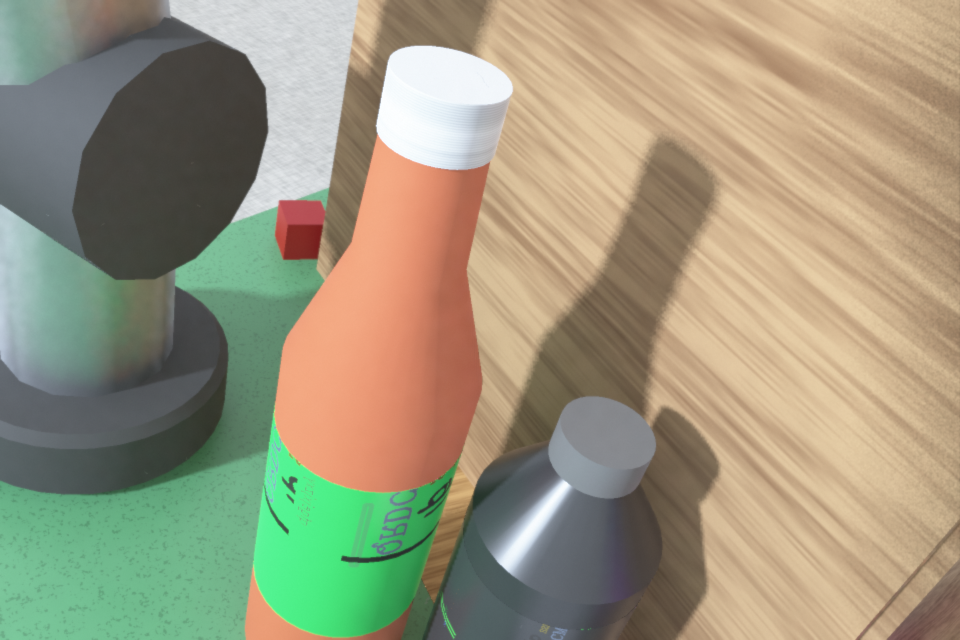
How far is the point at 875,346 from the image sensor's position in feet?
0.80

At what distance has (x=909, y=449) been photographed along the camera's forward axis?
24.0 centimetres

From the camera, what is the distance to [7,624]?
12.85 inches

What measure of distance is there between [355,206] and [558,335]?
0.547 ft

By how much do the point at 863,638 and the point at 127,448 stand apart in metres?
0.27

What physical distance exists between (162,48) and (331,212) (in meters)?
0.22

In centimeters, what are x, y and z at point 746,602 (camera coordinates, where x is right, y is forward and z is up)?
(8.7, 29.8, -9.2)

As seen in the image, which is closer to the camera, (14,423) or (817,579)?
(817,579)

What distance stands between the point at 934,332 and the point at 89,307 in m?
0.28

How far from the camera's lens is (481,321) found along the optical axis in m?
0.40

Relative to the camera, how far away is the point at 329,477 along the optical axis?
0.26 meters

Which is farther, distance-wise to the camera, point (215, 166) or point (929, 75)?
point (215, 166)

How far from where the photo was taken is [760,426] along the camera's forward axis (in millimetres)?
280

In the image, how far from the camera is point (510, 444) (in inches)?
15.59

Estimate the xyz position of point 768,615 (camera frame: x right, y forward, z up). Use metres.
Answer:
(0.092, 0.292, -0.094)

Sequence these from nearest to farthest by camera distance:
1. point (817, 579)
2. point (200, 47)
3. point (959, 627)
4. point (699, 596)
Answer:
point (817, 579) → point (200, 47) → point (699, 596) → point (959, 627)

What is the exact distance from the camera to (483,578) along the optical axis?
0.947 feet

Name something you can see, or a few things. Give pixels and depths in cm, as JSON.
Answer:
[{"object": "cube", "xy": [299, 228], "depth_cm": 51.9}]
